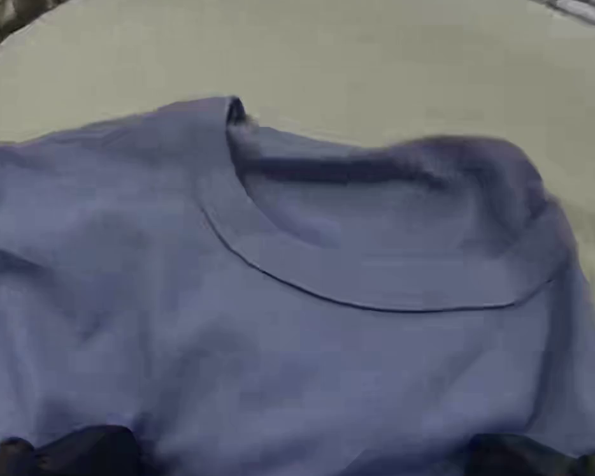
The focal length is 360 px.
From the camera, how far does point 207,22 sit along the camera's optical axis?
305mm

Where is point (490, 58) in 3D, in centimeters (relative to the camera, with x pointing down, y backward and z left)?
(-15.2, -25.3, -15.9)

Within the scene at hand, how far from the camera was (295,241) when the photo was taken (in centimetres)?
11.4

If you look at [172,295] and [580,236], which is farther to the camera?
[580,236]

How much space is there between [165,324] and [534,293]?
0.119 metres

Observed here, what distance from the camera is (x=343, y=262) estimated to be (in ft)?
0.361

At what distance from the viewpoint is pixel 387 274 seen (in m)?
0.108

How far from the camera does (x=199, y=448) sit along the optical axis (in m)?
0.083

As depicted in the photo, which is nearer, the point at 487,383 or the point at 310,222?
the point at 487,383

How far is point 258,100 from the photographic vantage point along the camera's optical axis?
0.635 ft

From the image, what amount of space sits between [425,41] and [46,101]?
304mm

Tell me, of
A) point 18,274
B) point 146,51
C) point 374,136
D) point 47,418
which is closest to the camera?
point 47,418

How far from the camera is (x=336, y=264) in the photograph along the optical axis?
110mm

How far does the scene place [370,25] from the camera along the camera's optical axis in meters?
0.288

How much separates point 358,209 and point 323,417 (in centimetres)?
7.0

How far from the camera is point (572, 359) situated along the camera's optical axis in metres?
0.088

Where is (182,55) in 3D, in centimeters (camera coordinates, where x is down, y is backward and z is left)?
(-14.2, -25.0, 8.7)

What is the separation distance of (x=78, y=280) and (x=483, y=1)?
0.598 meters

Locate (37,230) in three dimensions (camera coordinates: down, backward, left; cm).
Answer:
(-0.5, -11.4, 9.7)

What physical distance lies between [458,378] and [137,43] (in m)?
0.347

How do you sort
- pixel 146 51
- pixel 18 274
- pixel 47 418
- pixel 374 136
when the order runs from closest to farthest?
pixel 47 418 < pixel 18 274 < pixel 374 136 < pixel 146 51

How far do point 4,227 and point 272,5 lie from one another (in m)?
0.339

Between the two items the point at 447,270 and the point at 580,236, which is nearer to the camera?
the point at 447,270
